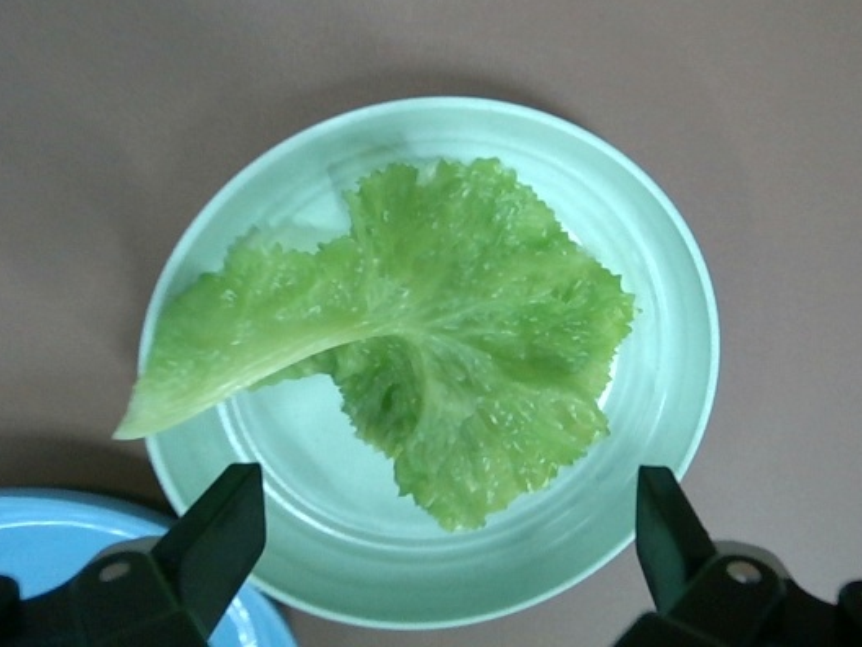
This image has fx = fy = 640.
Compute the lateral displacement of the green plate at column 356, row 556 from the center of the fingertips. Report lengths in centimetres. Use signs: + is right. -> -4.1
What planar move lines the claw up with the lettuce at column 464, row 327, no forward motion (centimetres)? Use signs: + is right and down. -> [+0.1, -3.4]
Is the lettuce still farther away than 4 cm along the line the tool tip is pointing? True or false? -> true
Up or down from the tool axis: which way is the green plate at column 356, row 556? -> down
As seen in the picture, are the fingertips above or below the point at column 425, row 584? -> above
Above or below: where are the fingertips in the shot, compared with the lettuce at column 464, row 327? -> below
